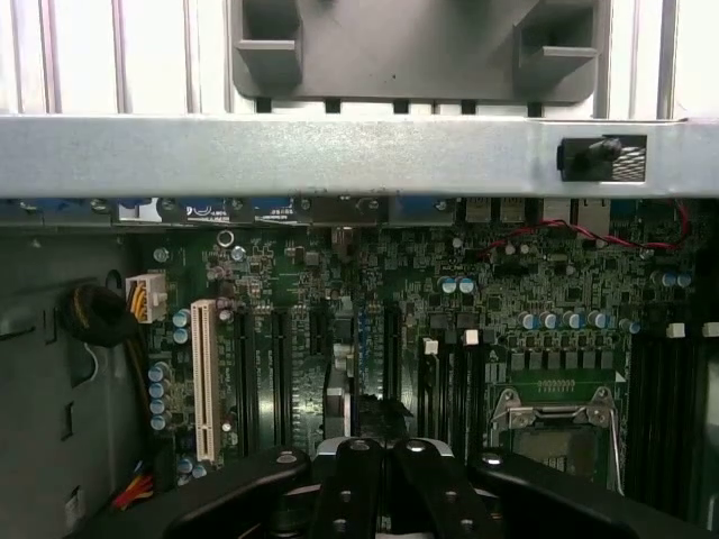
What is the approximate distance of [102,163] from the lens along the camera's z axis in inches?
3.49

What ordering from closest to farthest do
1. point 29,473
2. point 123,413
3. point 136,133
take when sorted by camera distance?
1. point 136,133
2. point 29,473
3. point 123,413

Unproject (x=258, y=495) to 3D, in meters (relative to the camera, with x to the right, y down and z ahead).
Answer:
(-0.021, 0.046, 0.092)

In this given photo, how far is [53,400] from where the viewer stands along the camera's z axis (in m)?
0.178

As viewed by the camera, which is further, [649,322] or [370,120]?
[649,322]

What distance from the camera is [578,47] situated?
229 millimetres

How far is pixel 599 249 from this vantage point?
0.248m

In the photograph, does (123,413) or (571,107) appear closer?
(123,413)

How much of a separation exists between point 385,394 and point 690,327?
6.84 inches

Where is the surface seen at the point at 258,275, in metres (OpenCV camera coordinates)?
(-0.055, 0.001, 0.243)

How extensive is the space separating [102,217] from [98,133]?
51 mm

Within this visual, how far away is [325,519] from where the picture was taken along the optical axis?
77 mm

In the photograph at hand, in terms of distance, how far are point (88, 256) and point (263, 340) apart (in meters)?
0.096

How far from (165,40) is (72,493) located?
0.237 meters

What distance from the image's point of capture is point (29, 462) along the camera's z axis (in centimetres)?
16.4

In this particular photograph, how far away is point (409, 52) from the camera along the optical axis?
0.251 meters

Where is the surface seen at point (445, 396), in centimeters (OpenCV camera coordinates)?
(4.9, 6.9, 25.1)

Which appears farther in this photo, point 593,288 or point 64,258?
point 593,288

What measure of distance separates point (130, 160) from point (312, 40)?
0.194 m

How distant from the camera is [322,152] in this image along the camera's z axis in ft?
0.297

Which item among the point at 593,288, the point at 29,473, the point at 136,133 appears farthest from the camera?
the point at 593,288

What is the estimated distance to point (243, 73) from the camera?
0.249 m

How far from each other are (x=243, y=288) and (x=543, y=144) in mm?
185
